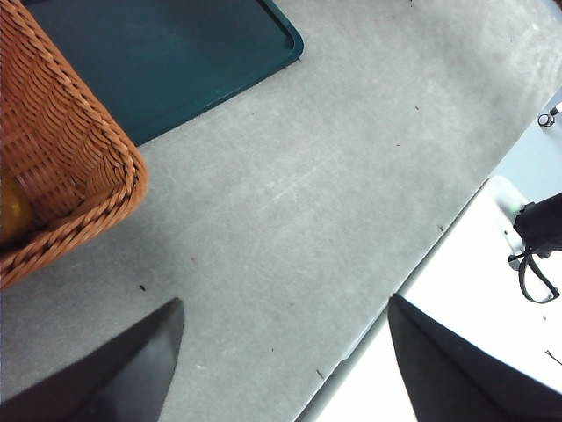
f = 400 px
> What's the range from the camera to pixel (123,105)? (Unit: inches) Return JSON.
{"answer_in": 13.4}
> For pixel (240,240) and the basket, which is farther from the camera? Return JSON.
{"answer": "pixel (240,240)"}
